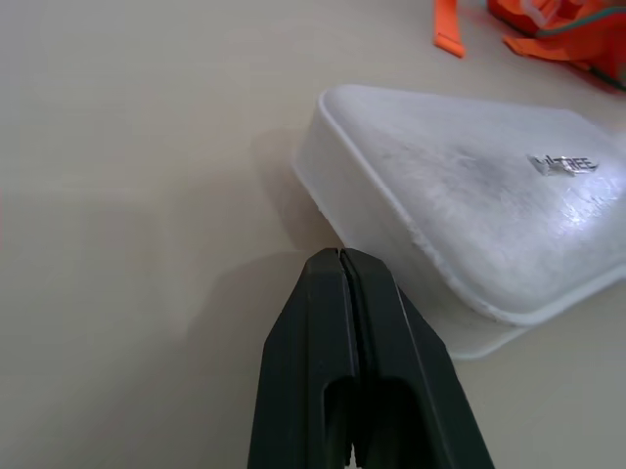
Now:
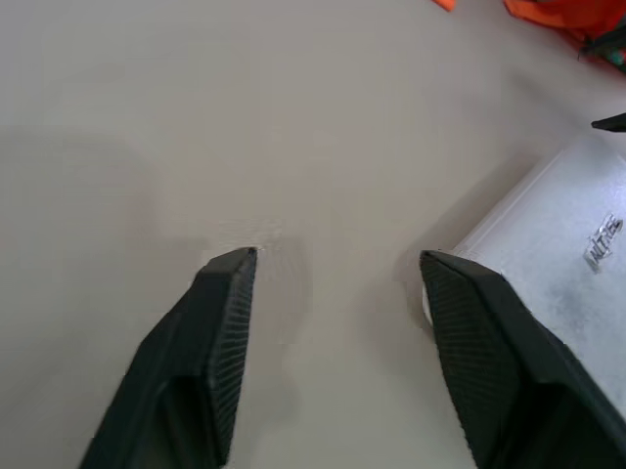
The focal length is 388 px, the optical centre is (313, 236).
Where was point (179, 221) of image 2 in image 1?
hidden
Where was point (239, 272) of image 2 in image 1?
on the gripper
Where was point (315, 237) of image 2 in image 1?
hidden
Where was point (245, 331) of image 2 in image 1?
on the gripper
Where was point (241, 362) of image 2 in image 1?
on the gripper
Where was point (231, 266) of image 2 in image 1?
on the gripper
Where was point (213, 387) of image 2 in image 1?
on the gripper
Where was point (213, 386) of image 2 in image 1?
on the gripper
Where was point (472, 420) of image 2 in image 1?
on the gripper
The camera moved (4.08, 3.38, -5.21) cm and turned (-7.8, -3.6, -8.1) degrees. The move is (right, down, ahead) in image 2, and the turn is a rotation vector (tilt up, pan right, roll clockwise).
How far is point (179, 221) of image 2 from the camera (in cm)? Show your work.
Same point in image 1: hidden, so can't triangulate
Depth by eye ≈ 14.8 cm
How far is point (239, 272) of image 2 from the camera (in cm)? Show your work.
Same point in image 1: it moves with the camera, so can't triangulate
Depth by eye ≈ 8.0 cm
